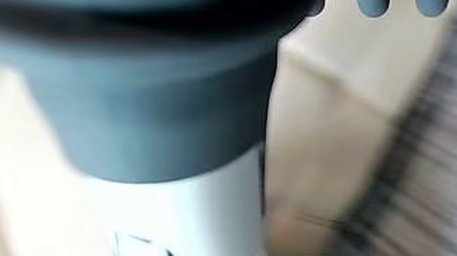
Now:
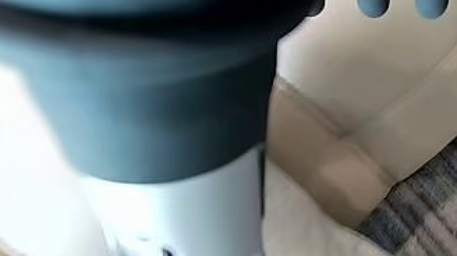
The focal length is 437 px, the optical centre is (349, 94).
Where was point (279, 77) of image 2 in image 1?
hidden
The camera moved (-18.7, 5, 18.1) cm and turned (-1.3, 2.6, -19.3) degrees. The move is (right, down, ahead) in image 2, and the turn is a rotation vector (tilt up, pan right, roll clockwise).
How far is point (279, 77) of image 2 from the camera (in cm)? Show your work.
In image 1: hidden, so can't triangulate
Estimated depth ≈ 31.5 cm
